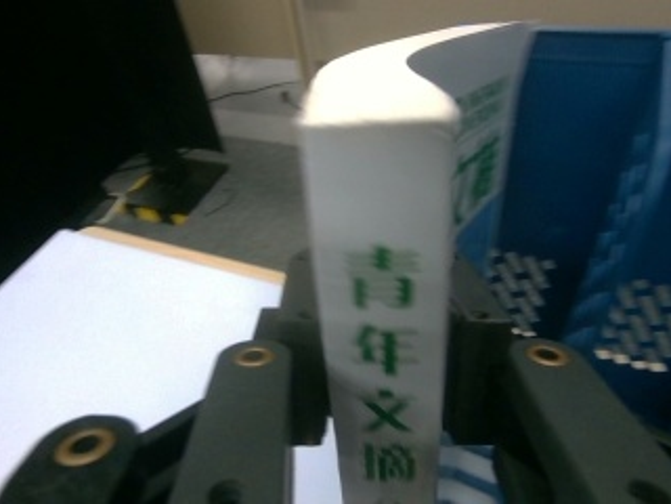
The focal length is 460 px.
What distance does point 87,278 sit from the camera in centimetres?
52.6

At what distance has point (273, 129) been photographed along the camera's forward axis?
1.915m

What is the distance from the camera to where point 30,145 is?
1294 mm

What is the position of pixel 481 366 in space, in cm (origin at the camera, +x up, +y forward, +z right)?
(-1.9, 7.7, 2.4)

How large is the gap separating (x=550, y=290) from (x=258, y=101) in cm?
200.0

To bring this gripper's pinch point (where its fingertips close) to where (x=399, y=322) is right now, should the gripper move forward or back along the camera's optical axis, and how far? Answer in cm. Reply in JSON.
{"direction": "back", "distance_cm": 4.4}

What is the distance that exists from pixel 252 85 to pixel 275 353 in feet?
7.683

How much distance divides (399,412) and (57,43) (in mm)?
1593

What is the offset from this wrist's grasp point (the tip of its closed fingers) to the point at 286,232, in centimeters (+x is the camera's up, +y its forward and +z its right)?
(7.0, 135.5, -16.6)

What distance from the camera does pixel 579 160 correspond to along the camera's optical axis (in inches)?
8.72

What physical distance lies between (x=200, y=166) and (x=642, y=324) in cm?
168.1

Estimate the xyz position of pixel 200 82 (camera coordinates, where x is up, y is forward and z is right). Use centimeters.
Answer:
(53.8, 144.5, -43.1)

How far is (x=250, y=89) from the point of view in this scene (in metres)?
2.192

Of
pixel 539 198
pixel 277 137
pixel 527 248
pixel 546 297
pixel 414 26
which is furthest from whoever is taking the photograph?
pixel 277 137

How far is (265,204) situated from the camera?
5.174 ft

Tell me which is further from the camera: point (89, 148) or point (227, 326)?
point (89, 148)

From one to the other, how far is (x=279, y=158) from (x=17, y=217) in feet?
2.882

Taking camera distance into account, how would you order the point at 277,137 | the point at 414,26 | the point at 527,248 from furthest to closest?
1. the point at 277,137
2. the point at 414,26
3. the point at 527,248

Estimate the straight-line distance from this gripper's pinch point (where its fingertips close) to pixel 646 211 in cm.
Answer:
9.9

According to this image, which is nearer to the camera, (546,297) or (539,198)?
(539,198)

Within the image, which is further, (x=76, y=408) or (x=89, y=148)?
(x=89, y=148)

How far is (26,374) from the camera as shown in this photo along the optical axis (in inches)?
17.52

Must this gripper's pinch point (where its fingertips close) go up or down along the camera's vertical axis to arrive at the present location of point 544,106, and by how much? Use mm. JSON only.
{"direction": "up", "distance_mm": 74}

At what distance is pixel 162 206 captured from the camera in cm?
161.8

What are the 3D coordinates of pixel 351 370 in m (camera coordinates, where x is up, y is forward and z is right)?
(-0.019, 0.074, 0.003)

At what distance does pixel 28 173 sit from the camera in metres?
1.308

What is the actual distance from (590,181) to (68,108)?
1.552 m
